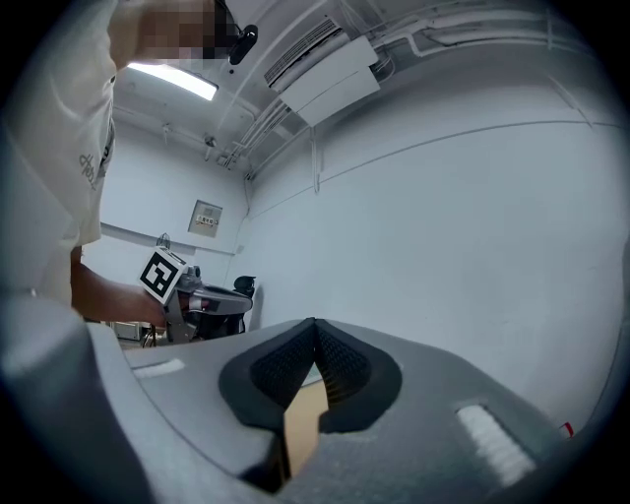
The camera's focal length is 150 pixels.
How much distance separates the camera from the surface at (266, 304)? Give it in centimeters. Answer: 155.1 cm
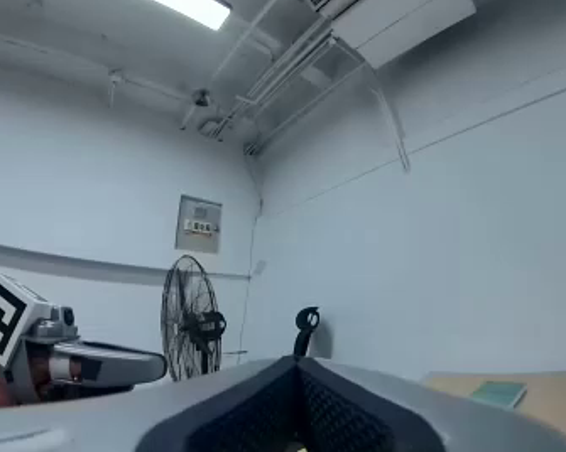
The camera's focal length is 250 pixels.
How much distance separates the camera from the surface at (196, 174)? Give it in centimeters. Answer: 252.6 cm
